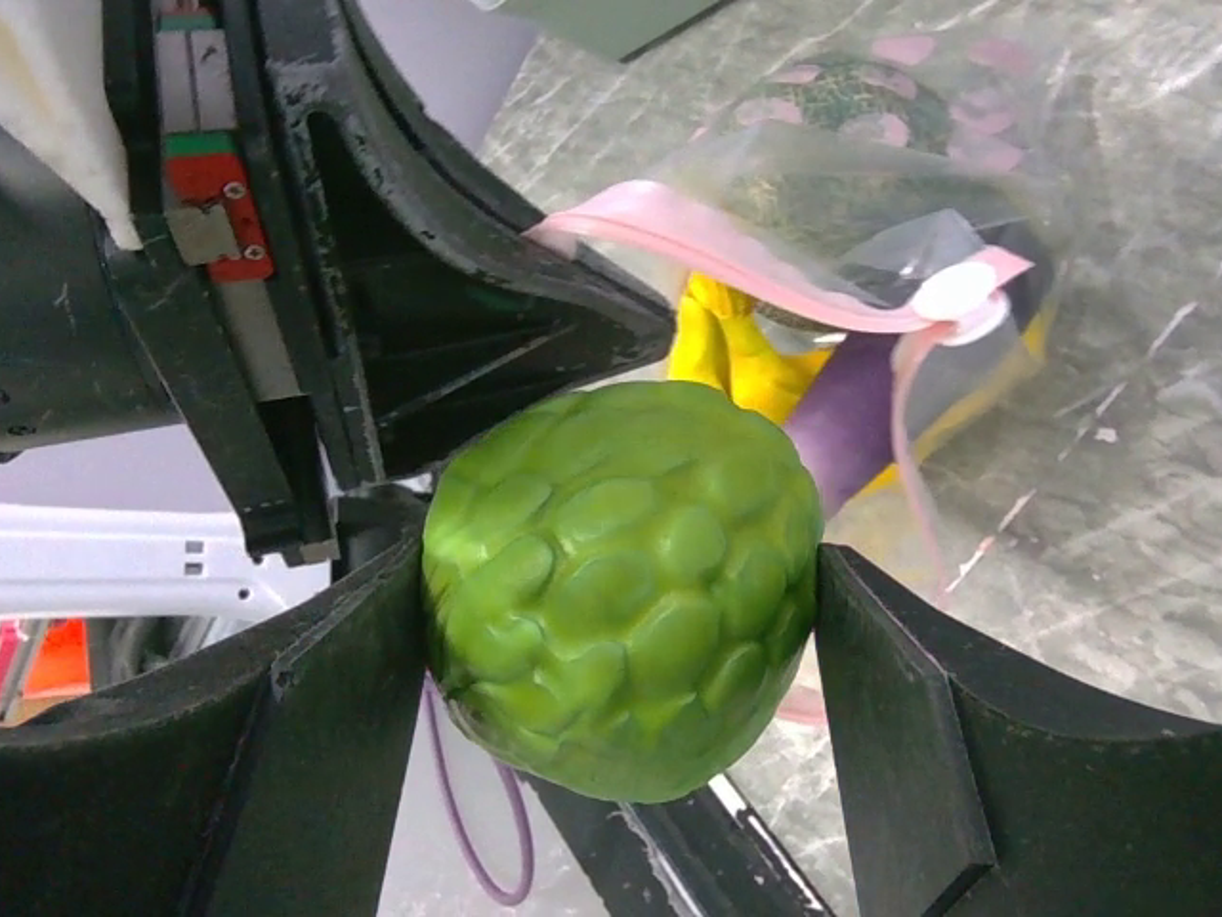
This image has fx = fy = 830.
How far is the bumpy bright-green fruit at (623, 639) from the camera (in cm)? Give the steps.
Physical span: about 6.7 cm
Endpoints: (623, 384), (623, 799)
Apparent span = 799 - 384 = 415 px
Distance from the camera = focal length * physical span / apparent span = 830 * 6.7 / 415 = 13.4 cm
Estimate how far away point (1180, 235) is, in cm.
34.5
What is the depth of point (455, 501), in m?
0.132
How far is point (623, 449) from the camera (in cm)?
13.1
